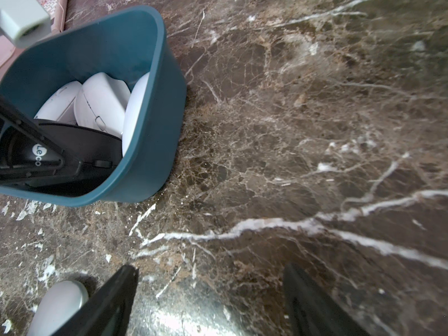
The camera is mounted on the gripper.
(1) what's the forward distance to the silver mouse located at 59,305 from the fingertips along the approach axis
Report lengths in cm. Number only.
Solution: 3.4
(2) How far are the fingers' ends from the teal storage box located at 143,122? Report lengths in cm. Number only.
Solution: 9.3
(3) Left or right of the claw is the silver mouse located at 59,305?
Solution: left
(4) How far above or below the gripper's pointing line is the silver mouse located at 59,305 in the wrist camera image? Report lengths in cm. Number only. Positive means down.
Solution: +8.7
